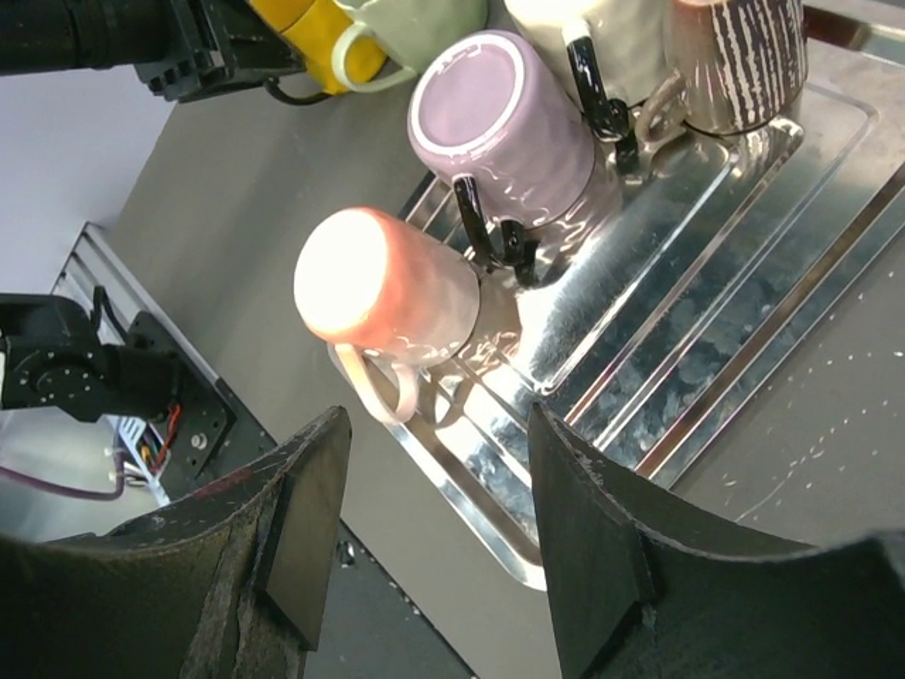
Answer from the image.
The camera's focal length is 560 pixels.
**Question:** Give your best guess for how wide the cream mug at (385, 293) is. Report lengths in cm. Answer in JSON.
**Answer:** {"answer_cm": 11.3}

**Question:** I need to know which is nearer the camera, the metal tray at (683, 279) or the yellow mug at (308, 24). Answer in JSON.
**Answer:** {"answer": "metal tray"}

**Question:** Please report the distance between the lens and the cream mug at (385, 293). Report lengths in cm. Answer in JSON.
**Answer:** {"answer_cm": 30.1}

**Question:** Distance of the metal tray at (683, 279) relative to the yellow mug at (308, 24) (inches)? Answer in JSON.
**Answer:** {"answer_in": 12.6}

